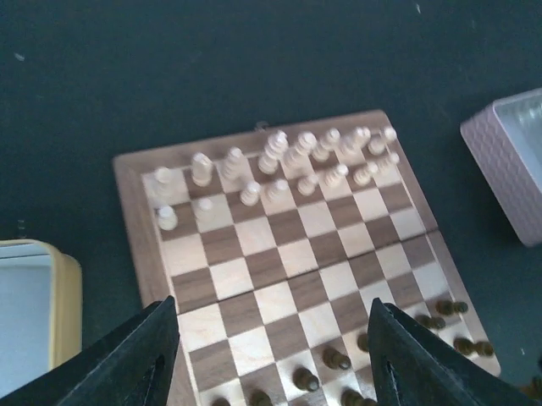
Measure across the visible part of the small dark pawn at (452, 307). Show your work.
Actual span ≈ 2.7 cm
Edge pixels: (436, 307), (467, 307)
Span in pixels = 467 − 436 = 31 px
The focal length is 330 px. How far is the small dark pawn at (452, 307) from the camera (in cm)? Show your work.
Distance = focal length × actual span ÷ span in pixels = 330 × 2.7 ÷ 31 = 28.7 cm
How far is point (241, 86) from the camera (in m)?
0.370
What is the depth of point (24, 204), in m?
0.277
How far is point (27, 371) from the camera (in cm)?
24.1
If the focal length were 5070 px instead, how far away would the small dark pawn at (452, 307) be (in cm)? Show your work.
Distance = focal length × actual span ÷ span in pixels = 5070 × 2.7 ÷ 31 = 441.6 cm
